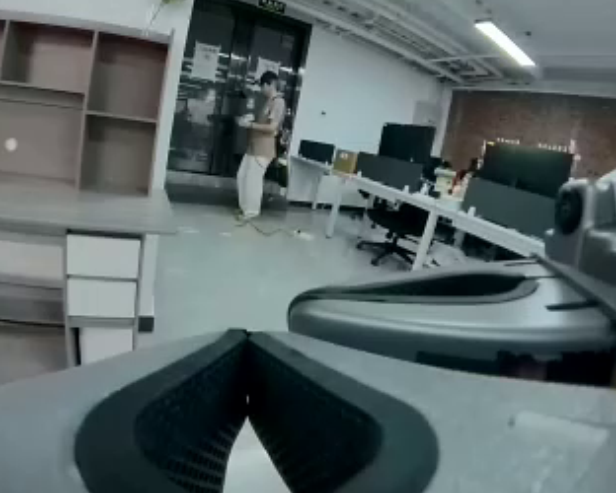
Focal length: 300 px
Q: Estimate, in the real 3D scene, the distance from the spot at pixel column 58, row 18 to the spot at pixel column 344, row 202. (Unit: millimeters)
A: About 4438 millimeters
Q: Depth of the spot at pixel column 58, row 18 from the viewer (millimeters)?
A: About 545 millimeters
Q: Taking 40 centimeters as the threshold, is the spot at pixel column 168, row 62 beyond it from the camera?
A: Yes
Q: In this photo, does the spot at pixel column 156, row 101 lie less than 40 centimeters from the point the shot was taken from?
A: No
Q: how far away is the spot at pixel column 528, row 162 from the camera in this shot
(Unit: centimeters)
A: About 176.4 centimeters
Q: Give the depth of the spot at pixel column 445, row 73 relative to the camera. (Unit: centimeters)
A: About 459.1 centimeters
